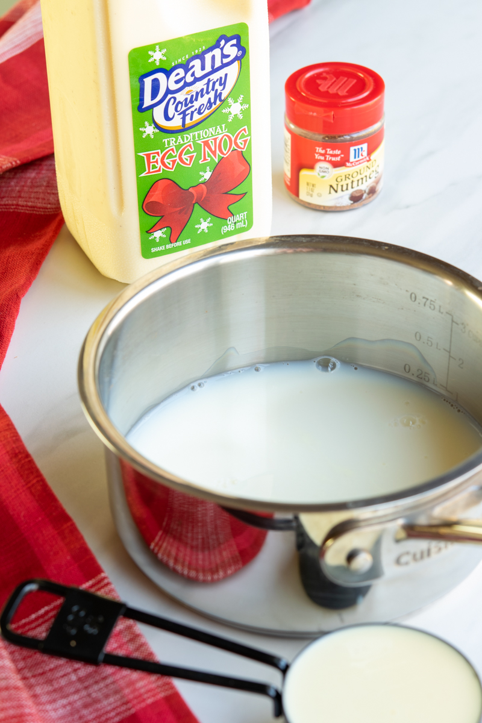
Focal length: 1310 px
Seen from the camera, the green label at (191,140) lies at a depth of 0.553 m.
Taking the nutmeg jar at (334,135) and the green label at (191,140) at their real sizes, the bigger is the green label.
The width across the nutmeg jar at (334,135) works out to 0.045 m.
Width-wise, the red plastic cap at (334,98) comes in at 0.045 m.
The estimated width of the green label at (191,140) is 0.049 m.
The green label at (191,140) and the red plastic cap at (334,98) are 0.081 m apart.
